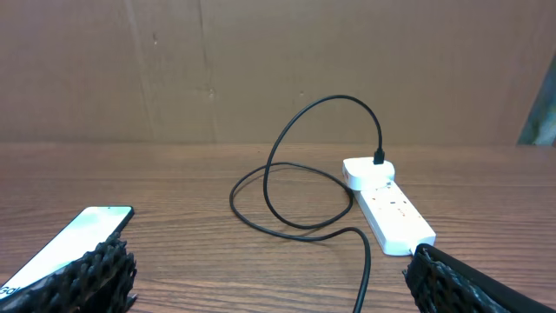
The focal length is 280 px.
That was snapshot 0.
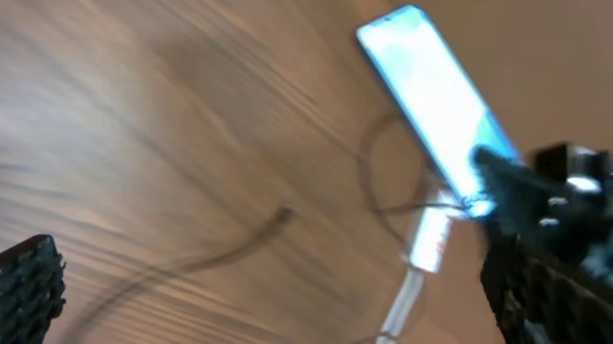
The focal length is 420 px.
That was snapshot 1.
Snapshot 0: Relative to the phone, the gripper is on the right.
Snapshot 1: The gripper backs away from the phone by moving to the left.
